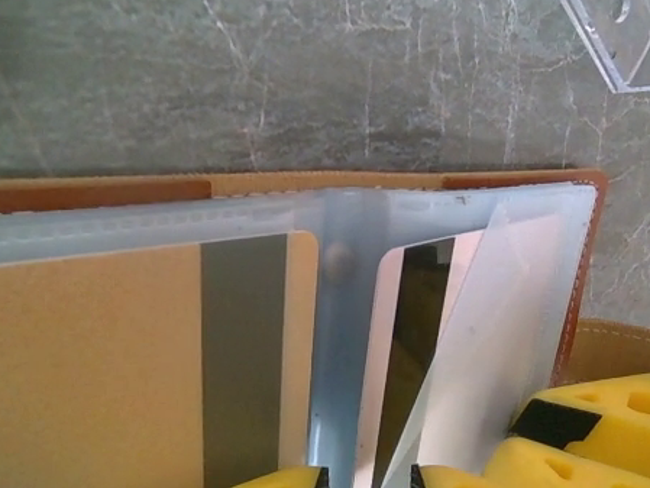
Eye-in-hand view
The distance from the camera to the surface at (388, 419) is 96 millimetres.
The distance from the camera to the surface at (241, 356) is 80 millimetres.
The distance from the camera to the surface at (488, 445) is 126 millimetres.
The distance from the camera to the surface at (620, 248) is 157 millimetres.
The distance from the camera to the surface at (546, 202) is 111 millimetres.
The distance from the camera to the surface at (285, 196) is 82 millimetres.
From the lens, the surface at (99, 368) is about 68 millimetres away.
